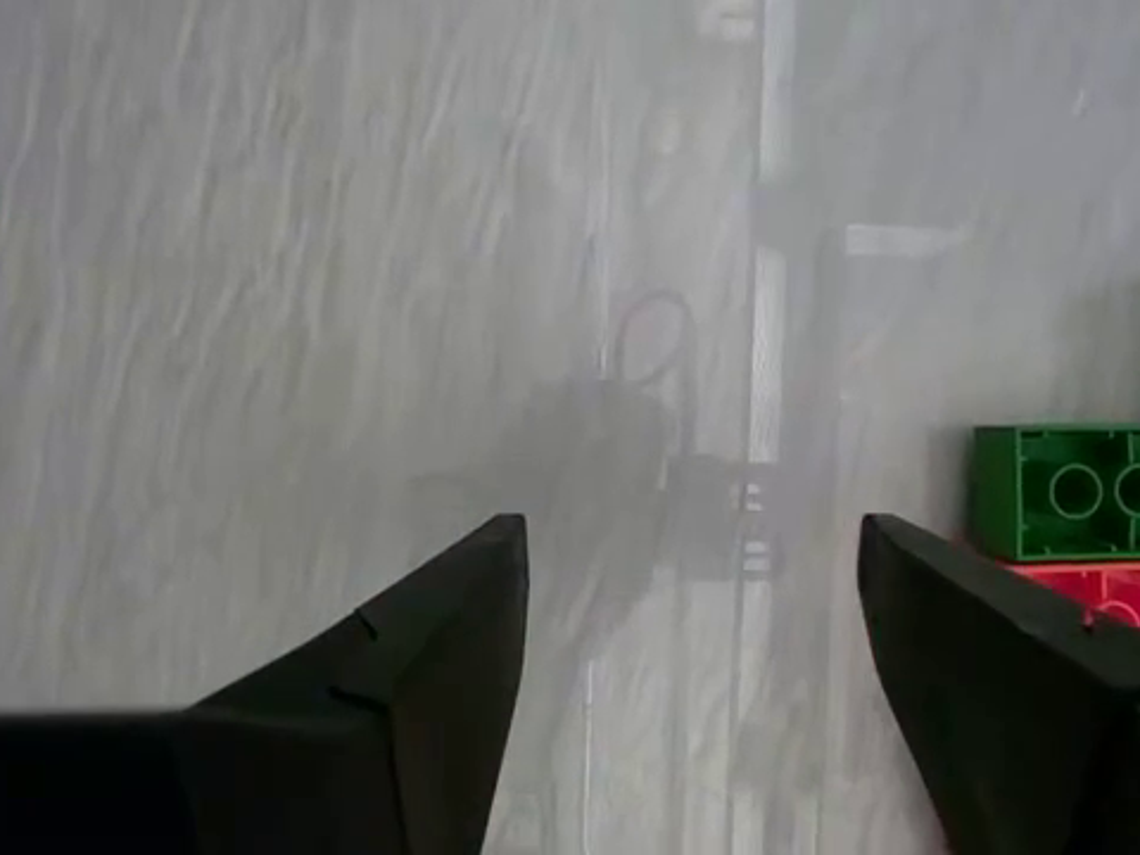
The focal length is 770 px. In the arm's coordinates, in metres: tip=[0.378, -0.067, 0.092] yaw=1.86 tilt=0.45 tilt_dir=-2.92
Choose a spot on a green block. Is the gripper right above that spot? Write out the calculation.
Green block: pixel (1086, 490)
Where the gripper would land: (644, 530)
Error right in the image ≈ 0.105 m
Error up in the image ≈ 0.010 m
Image right, in the arm's axes = (cos(yaw), sin(yaw)) = (cos(1.86), sin(1.86)) = (-0.285, 0.958)
Image up, in the arm's axes = (-sin(yaw), cos(yaw)) = (-0.958, -0.285)
Move = error right × image right + error up × image up = 0.105 × (-0.285, 0.958) + 0.010 × (-0.958, -0.285) = (-0.040, 0.098) m
Goal = tip + move = (0.378, -0.067) + (-0.040, 0.098) = (0.338, 0.031) m
Distance to move = √((-0.040)² + 0.098²) = 0.106 m
Lined up (within 0.02 m)? 0.106 ≥ 0.02, so no
